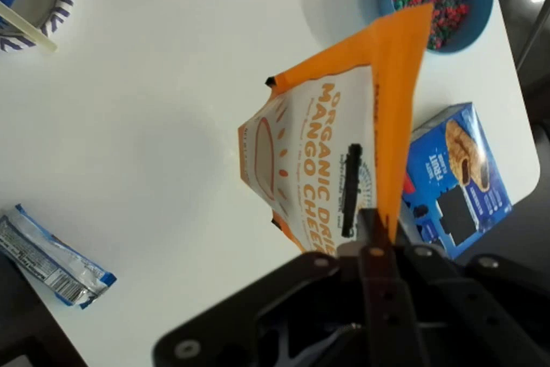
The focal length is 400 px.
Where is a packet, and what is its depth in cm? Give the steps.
Location: (69, 273)
Edges: (37, 277), (62, 243)
Size in pixels = √((62 − 37)² + (277 − 243)²) = 42 px
Real size ≈ 4.4 cm
Depth = focal length × real size ÷ size in pixels = 400 × 4.4 ÷ 42 = 41.9 cm
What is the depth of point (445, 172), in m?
0.584
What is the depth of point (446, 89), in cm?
63.5
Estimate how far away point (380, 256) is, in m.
0.125
